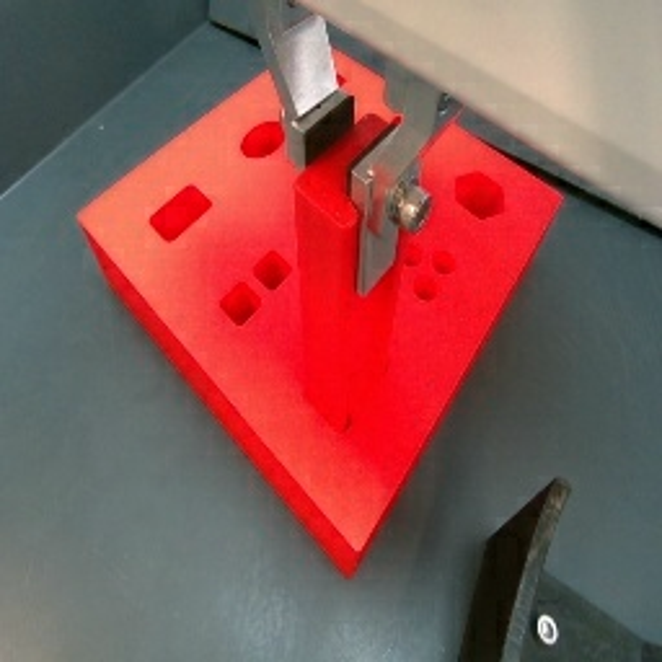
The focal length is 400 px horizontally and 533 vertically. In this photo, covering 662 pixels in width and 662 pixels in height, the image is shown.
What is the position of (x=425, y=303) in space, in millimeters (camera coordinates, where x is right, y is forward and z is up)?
(58, 229, 11)

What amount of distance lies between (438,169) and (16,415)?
297mm

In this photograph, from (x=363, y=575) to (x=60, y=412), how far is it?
0.644 ft

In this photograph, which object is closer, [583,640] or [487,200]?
[583,640]

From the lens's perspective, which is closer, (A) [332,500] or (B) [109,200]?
(A) [332,500]

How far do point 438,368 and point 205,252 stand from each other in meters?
0.143

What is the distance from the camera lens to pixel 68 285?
290mm

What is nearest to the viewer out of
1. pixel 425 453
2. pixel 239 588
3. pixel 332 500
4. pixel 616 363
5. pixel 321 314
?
pixel 321 314

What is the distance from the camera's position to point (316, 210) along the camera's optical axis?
4.95 inches

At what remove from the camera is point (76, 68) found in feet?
1.162

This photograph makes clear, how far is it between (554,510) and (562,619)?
0.073 meters

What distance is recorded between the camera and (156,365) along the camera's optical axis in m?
0.264

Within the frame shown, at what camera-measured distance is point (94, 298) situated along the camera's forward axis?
0.285m

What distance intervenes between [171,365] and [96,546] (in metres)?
0.088

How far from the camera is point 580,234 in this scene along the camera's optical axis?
32.7cm

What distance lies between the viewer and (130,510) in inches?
8.79

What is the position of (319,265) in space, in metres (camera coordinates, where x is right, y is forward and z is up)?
(-0.001, 0.139, 0.017)

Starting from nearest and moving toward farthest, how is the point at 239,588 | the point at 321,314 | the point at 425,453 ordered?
the point at 321,314 < the point at 239,588 < the point at 425,453

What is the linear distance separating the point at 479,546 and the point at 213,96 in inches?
14.56

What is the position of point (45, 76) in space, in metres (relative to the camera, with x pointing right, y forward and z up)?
(-0.234, 0.335, 0.160)

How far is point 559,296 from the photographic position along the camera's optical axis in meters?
0.299

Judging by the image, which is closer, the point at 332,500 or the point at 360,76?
the point at 332,500

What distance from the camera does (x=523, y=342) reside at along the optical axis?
280 mm
